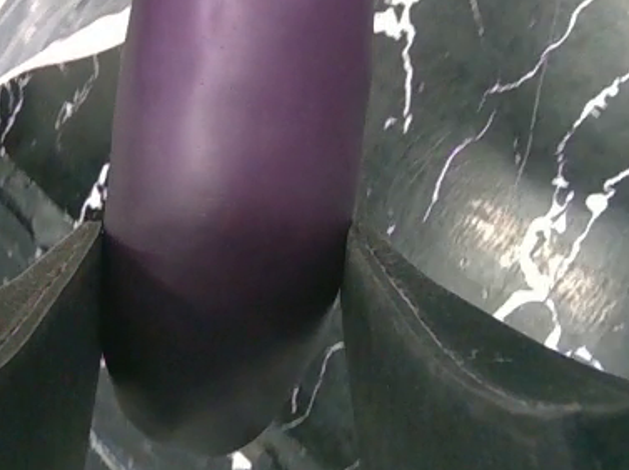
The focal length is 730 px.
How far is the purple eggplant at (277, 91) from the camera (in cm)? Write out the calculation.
Actual size ≈ 4.5 cm
Edge pixels: (121, 73), (366, 102)
Size in pixels = √((366 - 121)² + (102 - 73)²) = 247 px
Depth = focal length · actual size / size in pixels = 730 · 4.5 / 247 = 13.3 cm
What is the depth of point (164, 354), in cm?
12.9
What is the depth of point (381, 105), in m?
0.32
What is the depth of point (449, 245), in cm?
30.4
